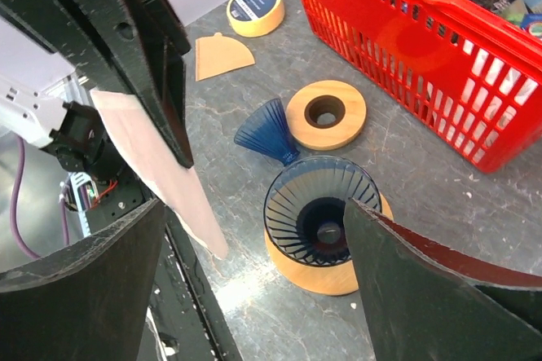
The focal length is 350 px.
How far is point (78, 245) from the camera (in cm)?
9.6
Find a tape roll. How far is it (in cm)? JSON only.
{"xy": [256, 4], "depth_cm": 66.3}
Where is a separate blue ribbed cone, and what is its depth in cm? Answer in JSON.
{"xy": [263, 136], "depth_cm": 50.1}
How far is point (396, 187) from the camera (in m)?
0.47
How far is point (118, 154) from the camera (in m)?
0.60
